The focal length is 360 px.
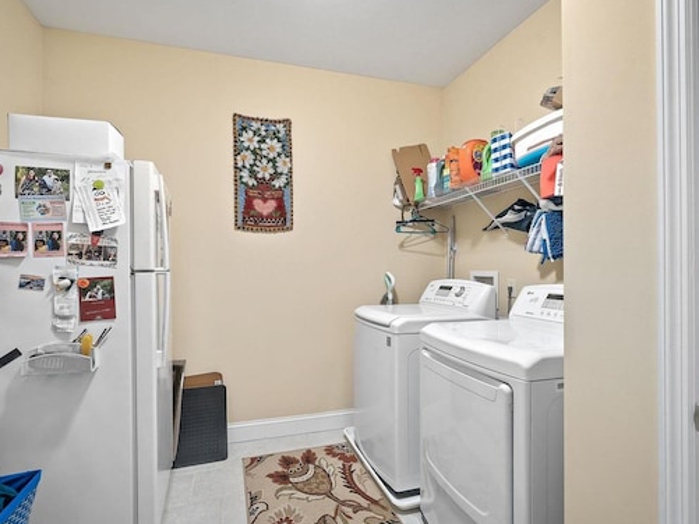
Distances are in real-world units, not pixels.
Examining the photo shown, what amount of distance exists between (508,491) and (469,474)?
163mm

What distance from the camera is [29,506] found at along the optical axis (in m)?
1.11

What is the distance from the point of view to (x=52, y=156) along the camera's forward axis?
131 cm

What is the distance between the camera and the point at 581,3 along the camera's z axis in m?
0.91

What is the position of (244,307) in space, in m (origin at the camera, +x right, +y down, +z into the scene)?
(-0.74, 0.32, 2.49)

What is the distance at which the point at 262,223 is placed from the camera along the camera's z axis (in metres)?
2.51

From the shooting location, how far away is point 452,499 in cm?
134

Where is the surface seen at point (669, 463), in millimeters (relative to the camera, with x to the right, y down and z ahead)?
(620, 393, 716)

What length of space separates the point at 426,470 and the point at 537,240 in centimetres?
117

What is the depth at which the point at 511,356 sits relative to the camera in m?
1.11

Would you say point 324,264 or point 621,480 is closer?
point 621,480

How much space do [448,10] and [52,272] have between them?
93.0 inches

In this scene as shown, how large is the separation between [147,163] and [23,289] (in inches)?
25.5

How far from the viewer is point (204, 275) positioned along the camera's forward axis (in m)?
2.40

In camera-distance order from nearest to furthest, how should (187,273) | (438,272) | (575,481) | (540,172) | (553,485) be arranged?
1. (575,481)
2. (553,485)
3. (540,172)
4. (187,273)
5. (438,272)

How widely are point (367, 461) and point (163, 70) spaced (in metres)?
2.80

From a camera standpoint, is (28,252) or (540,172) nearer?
(28,252)

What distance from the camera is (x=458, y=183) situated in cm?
219

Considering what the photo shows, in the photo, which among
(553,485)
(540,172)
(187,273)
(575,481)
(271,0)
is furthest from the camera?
(187,273)

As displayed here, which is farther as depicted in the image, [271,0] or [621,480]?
[271,0]

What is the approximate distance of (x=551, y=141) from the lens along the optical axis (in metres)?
1.60

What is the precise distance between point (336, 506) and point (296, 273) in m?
1.44

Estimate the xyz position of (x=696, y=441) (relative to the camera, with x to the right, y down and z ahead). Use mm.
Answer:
(658, 341, 701)
